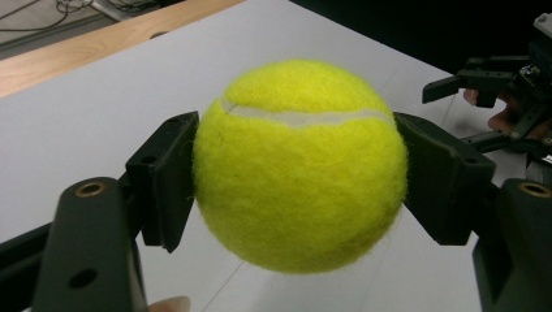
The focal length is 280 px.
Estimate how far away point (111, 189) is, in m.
0.071
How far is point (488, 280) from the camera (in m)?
0.067
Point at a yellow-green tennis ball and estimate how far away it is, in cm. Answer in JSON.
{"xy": [300, 151], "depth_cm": 5.9}
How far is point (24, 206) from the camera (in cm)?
22.2
